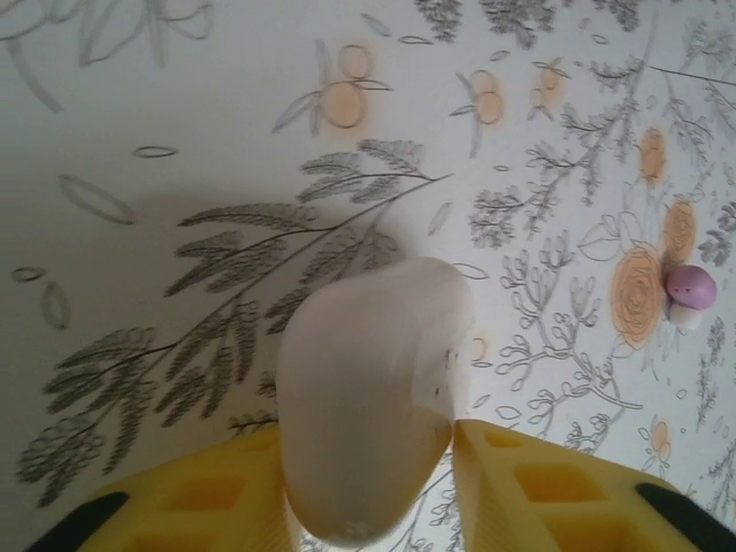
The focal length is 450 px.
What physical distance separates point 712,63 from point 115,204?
0.248 m

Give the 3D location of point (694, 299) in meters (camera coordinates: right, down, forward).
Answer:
(0.131, 0.009, 0.180)

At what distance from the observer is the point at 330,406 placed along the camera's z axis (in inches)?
2.44

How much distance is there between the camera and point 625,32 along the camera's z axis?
0.536ft

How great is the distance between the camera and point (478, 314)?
0.131 meters

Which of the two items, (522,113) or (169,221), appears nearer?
(169,221)

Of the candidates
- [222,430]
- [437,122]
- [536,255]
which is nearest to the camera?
[222,430]

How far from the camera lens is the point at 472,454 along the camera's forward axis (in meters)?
0.076

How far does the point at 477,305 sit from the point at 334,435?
0.078 metres

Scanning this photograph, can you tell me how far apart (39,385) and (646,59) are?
21.7cm

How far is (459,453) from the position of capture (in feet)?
0.279

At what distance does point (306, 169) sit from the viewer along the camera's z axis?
3.95 inches

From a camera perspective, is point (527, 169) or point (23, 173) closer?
point (23, 173)

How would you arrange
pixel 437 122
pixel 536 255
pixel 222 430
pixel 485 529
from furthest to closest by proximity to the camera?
pixel 536 255 > pixel 437 122 > pixel 222 430 > pixel 485 529

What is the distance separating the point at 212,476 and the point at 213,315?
33 mm

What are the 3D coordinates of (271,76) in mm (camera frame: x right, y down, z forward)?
(-21, -43, 95)

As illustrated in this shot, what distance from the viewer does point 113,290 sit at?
81 mm

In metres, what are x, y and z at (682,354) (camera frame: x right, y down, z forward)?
(0.140, 0.035, 0.200)

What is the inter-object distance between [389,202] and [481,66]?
0.051 metres

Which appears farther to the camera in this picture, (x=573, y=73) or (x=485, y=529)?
(x=573, y=73)

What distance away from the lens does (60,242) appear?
0.252ft

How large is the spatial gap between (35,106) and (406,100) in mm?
78

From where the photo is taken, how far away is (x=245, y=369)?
95 millimetres
